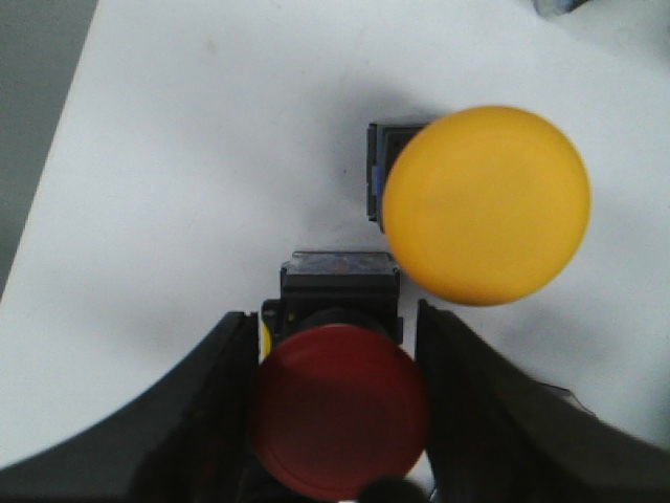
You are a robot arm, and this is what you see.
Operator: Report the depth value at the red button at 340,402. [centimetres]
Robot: 10.4 cm
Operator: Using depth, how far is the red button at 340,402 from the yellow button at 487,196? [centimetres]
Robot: 5.0 cm
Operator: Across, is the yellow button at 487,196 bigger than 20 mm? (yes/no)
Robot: yes
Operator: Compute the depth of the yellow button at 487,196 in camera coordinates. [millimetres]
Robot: 94 mm
